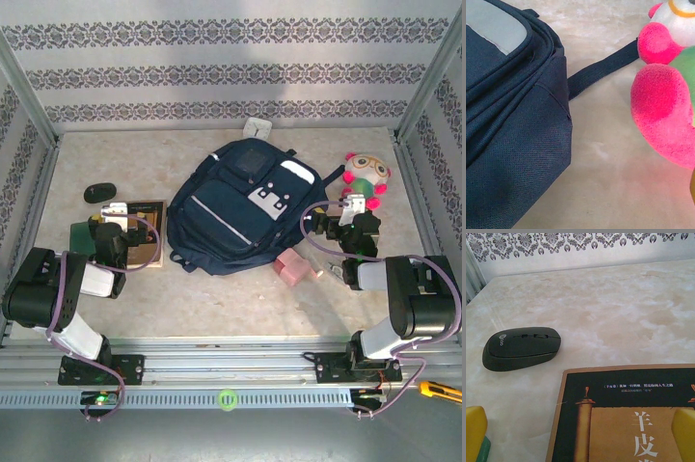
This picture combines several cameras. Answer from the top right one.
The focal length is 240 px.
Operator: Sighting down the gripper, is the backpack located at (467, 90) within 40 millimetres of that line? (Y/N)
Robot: N.
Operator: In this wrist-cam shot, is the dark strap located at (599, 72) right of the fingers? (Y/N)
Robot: Y.
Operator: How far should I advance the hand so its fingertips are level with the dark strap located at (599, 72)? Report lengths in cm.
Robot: 17.0 centimetres.
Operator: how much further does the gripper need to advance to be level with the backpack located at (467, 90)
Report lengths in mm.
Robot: 68 millimetres.
